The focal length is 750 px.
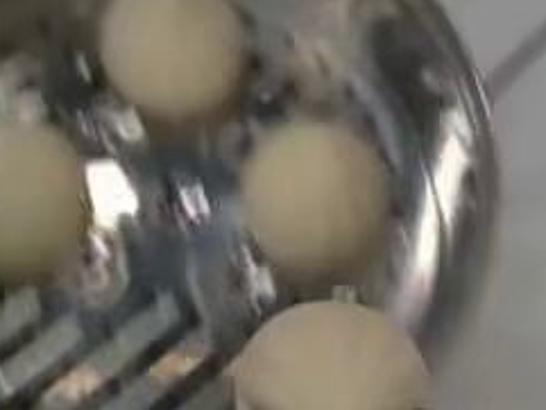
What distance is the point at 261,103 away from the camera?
407 millimetres

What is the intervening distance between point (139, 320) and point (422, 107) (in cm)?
17.5

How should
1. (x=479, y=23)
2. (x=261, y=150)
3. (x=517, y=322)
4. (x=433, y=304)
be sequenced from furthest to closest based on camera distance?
(x=479, y=23)
(x=517, y=322)
(x=261, y=150)
(x=433, y=304)

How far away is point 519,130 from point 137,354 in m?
0.39

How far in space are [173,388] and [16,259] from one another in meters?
0.09

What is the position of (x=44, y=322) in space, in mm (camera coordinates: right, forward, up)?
(-109, 357, -56)

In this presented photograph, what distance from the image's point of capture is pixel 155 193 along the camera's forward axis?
0.39m

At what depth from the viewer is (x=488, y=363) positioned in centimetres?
53.0

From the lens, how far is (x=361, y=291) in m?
0.37

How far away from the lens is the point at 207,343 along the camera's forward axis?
360 millimetres

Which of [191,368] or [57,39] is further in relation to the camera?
[57,39]

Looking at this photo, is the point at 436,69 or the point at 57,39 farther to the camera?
the point at 57,39

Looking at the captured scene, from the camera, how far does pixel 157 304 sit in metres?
0.36

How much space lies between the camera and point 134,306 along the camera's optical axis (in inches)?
14.32

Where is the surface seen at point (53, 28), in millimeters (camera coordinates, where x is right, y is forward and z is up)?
(-118, 414, 94)

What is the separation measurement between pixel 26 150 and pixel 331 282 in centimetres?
15.5

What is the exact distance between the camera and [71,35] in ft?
1.36

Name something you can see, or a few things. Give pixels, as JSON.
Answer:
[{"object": "held baozi", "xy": [329, 377]}]
